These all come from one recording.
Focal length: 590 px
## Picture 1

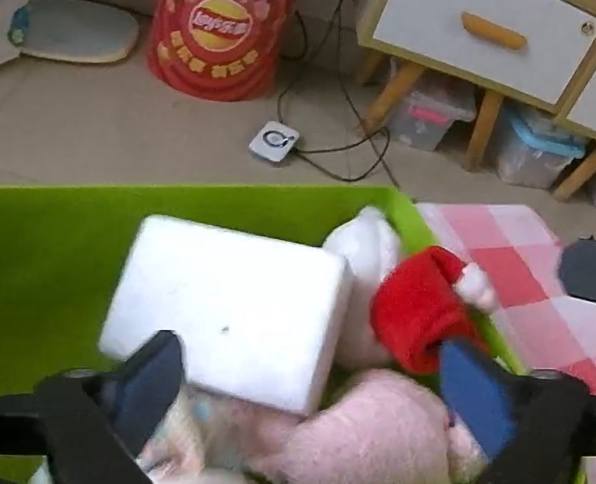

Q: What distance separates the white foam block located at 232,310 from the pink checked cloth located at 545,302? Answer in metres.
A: Just about 0.276m.
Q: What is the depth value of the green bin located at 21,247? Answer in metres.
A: Looks like 0.256m.
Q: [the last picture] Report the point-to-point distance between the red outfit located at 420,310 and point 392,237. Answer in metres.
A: It comes to 0.043m.
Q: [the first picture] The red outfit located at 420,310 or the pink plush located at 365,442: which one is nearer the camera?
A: Pretty sure it's the pink plush.
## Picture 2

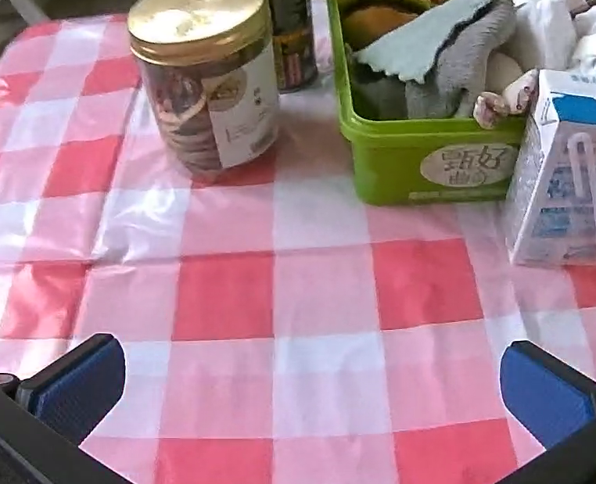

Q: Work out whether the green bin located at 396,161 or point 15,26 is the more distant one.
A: Looks like point 15,26.
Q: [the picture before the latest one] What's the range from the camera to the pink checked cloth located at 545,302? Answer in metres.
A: The pink checked cloth located at 545,302 sits about 0.413m away.
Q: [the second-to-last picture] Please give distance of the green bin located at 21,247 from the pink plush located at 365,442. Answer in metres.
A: They're about 0.178m apart.
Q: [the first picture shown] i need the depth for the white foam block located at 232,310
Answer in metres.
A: The camera is 0.240m from the white foam block located at 232,310.
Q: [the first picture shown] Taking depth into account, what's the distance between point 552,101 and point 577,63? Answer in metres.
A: About 0.086m, straight-line.
